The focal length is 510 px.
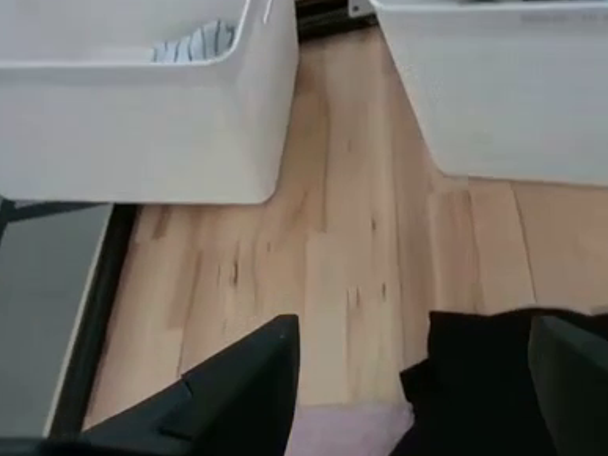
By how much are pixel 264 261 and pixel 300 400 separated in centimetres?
16.0

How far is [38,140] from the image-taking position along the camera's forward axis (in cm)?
52.2

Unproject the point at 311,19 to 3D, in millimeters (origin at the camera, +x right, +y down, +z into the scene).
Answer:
(14, -300, 753)

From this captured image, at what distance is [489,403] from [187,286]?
1.170ft

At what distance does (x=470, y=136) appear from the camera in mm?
459

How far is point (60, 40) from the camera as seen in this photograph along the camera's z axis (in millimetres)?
746

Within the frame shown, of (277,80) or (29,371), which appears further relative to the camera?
(29,371)

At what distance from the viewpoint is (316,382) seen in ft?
1.534

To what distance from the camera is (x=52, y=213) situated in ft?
7.088

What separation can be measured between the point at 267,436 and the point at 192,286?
1.666ft

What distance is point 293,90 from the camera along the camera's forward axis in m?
0.682

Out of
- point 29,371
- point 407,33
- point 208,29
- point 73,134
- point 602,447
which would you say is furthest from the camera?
point 29,371

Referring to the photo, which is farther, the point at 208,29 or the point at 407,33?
the point at 208,29

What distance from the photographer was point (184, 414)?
0.215 feet

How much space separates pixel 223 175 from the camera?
547 millimetres

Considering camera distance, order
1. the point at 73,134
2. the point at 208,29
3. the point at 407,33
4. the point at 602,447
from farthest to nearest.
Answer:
the point at 208,29 > the point at 73,134 > the point at 407,33 > the point at 602,447

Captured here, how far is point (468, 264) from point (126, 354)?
1.206 ft

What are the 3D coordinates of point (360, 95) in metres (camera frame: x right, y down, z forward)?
(0.073, -0.168, 0.649)

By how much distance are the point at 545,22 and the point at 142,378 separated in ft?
1.585

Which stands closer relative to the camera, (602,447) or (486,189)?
(602,447)

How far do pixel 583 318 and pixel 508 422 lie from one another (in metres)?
0.096

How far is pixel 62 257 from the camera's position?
2.012 meters

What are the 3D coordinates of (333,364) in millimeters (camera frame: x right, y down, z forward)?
(29, 127, 471)
